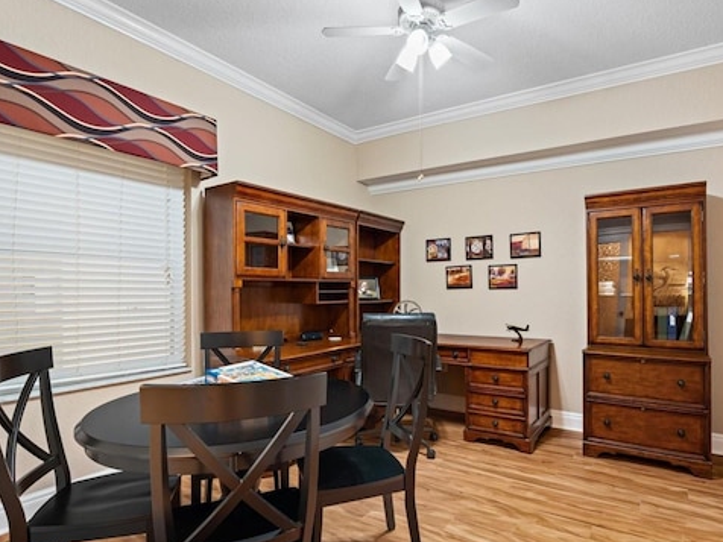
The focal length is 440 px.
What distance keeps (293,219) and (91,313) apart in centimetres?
160

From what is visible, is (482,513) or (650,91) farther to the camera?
(650,91)

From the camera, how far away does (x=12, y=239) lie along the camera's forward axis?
2.52 m

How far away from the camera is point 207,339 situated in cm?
256

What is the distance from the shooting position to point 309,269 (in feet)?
12.4

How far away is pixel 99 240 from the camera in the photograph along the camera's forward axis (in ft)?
9.35

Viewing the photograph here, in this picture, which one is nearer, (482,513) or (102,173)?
(482,513)

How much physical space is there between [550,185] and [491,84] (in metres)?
1.04

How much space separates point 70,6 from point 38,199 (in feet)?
3.64

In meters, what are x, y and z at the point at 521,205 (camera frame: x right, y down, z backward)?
(1.51, -0.61, -4.00)

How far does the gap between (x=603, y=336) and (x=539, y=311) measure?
74 centimetres

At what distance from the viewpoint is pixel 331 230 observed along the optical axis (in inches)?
153

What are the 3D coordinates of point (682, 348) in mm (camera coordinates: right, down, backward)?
(2261, 544, -2860)

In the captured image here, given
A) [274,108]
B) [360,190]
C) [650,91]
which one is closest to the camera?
[650,91]

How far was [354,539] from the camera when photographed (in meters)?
2.16

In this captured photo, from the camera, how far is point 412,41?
2.50 m

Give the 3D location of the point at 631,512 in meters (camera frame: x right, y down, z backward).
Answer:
(1.51, 1.35, -2.26)

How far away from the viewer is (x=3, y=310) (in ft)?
8.08

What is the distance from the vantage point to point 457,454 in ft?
10.6

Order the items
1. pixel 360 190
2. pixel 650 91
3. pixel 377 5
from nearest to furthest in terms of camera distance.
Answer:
pixel 377 5 → pixel 650 91 → pixel 360 190

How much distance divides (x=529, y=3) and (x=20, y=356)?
10.1 ft

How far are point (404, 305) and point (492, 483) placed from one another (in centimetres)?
217

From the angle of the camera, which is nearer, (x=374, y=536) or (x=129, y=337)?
(x=374, y=536)
